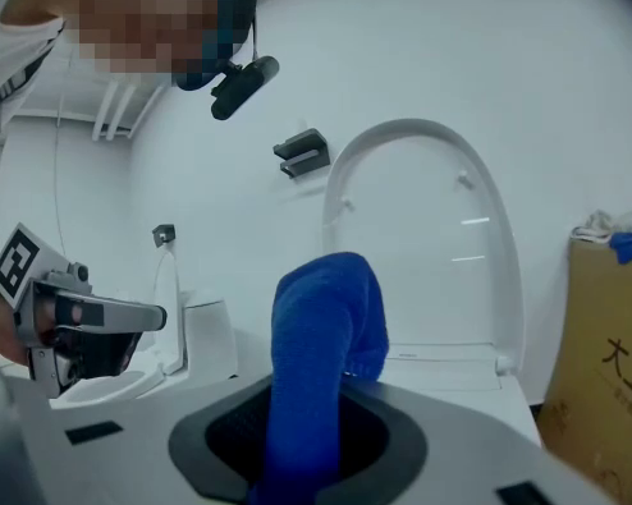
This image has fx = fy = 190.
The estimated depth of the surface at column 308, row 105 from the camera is 0.674 metres.
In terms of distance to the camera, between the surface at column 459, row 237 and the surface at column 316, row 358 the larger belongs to the surface at column 459, row 237.
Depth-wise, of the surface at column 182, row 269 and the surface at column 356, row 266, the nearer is the surface at column 356, row 266.
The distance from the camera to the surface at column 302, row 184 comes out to 0.702 metres.
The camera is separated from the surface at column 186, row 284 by 1.104 metres.
